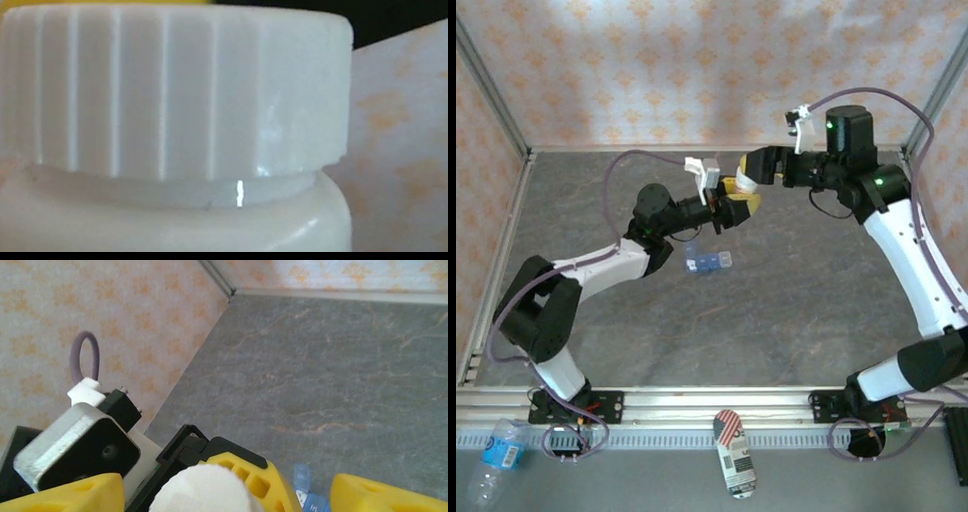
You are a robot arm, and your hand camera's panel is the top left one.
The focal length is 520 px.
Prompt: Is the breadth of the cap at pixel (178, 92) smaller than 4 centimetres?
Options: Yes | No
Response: Yes

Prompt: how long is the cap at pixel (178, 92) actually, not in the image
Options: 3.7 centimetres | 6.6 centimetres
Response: 3.7 centimetres

